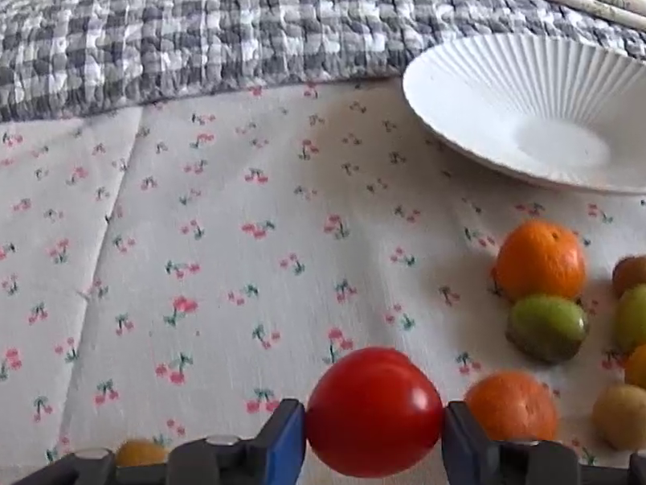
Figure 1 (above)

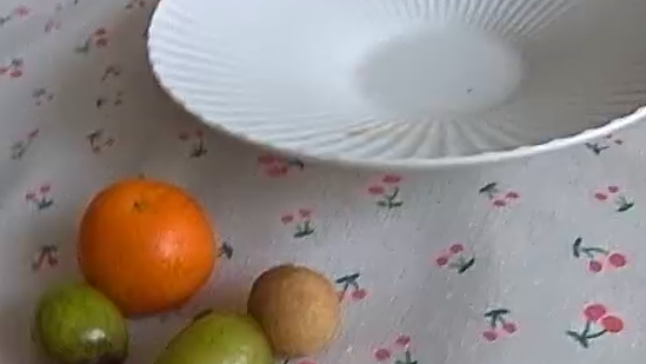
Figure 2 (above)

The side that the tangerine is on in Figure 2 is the left.
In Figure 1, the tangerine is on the right.
